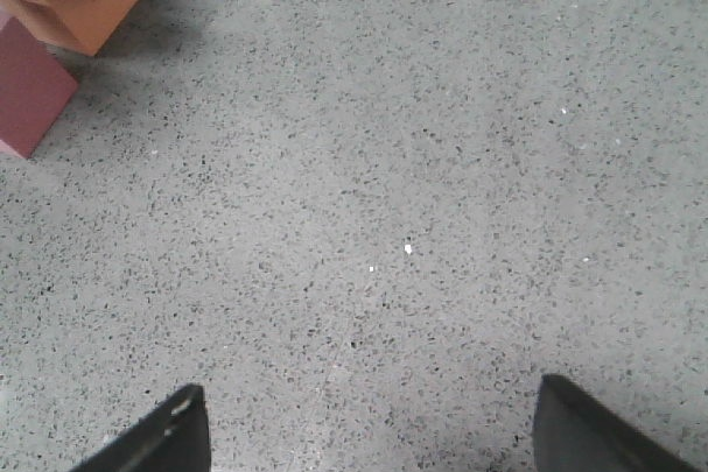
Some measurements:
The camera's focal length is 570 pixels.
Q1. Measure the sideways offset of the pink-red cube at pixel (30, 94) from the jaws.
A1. Compared with the fingertips, the pink-red cube at pixel (30, 94) sits off to the side by 0.205 m left.

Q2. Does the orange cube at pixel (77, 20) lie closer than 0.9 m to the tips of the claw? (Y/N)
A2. Y

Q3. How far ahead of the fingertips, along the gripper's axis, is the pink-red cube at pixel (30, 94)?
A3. The forward offset of the pink-red cube at pixel (30, 94) from the gripper's fingertips along the tool axis is 0.257 m.

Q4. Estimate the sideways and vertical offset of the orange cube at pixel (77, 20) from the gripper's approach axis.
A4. Aligning the claw with the orange cube at pixel (77, 20) in the tool frame takes 0.186 m left and 0.088 m up.

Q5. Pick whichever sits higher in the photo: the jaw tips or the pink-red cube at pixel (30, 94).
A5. The pink-red cube at pixel (30, 94) is higher in the photo.

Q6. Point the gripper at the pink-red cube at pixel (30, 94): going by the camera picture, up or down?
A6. In my own camera frame, to point at the pink-red cube at pixel (30, 94) I have to go up.

